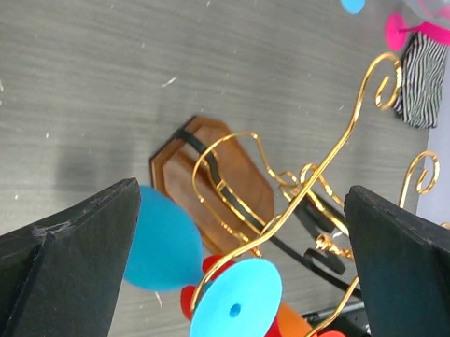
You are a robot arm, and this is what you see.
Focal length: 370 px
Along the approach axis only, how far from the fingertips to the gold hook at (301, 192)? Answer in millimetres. 59 millimetres
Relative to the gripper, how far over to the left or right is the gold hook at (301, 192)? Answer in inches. 1.6 inches right
